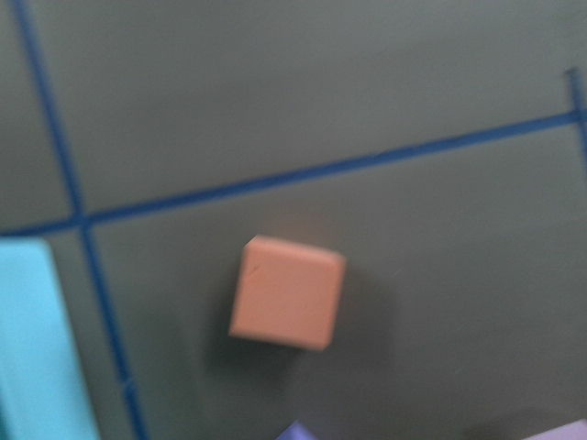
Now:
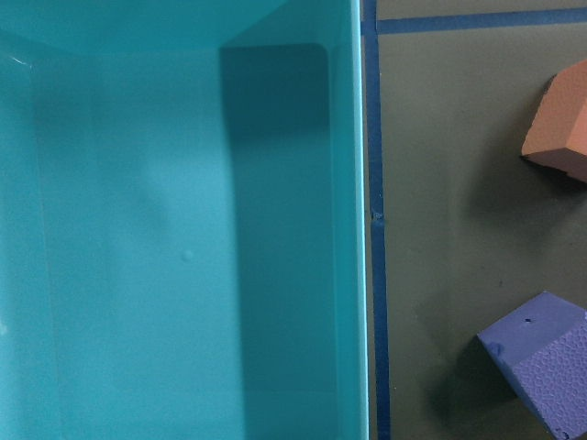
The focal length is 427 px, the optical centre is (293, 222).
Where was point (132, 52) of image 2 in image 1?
out of view
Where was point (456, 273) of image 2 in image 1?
[211, 421]
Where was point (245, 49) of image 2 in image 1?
out of view
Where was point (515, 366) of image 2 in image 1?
out of view
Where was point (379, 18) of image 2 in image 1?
[89, 208]
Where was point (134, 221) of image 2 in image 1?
out of view
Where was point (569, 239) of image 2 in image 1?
[304, 373]
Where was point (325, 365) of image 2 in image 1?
out of view
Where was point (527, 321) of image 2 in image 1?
out of view
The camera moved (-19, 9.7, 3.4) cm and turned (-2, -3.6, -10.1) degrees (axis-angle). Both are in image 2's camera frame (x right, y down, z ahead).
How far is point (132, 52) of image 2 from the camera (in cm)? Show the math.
In image 1: out of view, so can't triangulate
Depth by eye: about 31.0 cm
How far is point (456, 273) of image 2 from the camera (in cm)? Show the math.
In image 1: (211, 421)
Lens distortion: small
With the camera's turn undone = (211, 421) rotated by (2, 3.6, 10.1) degrees = (208, 386)
Parallax in x = 208 - 456 = -248 px
Pixels from centre = 208 - 293 = -85 px
Depth = (focal length * move right - pixels from centre * move ahead) / parallax = (427 * (-19) - (-85) * 3.4) / (-248) = (-8113 - (-289)) / (-248) = -7824 / (-248) = 31.5 cm
